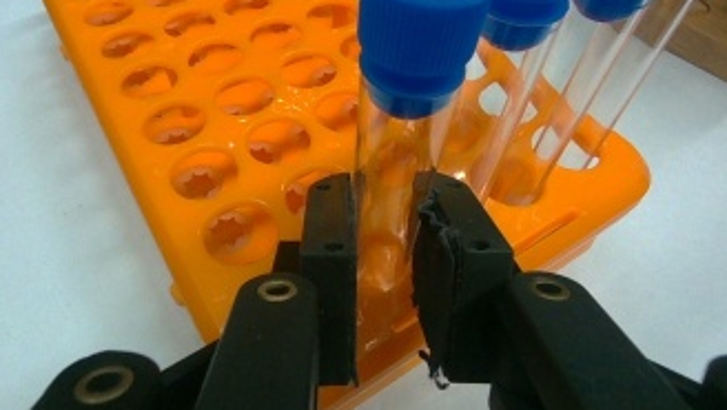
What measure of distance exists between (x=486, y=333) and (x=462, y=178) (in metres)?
0.032

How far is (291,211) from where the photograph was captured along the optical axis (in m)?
0.122

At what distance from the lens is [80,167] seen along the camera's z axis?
0.188 meters

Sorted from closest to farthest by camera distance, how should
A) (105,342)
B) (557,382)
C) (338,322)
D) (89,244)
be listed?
(557,382) → (338,322) → (105,342) → (89,244)

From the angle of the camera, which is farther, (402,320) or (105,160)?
(105,160)

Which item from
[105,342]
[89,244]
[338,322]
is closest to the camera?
[338,322]

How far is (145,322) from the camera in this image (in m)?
0.153

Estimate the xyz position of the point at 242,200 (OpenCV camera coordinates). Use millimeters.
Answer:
(-31, -1, 123)

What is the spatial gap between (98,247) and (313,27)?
0.360ft

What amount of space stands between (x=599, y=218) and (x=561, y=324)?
0.072 m

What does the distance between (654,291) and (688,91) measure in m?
0.114

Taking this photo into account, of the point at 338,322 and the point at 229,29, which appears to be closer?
the point at 338,322

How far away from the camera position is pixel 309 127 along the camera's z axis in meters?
0.139

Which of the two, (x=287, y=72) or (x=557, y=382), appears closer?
(x=557, y=382)

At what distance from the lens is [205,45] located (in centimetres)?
16.1

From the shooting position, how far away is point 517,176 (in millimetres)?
123

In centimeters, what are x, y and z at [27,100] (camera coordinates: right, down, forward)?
(-15.3, -4.8, 21.0)

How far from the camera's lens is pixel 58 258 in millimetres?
164

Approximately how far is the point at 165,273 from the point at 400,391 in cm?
8.7

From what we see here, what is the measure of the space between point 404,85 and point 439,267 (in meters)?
0.036

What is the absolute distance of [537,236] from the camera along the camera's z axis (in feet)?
0.397

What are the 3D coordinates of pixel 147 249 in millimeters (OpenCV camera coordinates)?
(-77, 16, 168)

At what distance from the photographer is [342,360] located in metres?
0.080
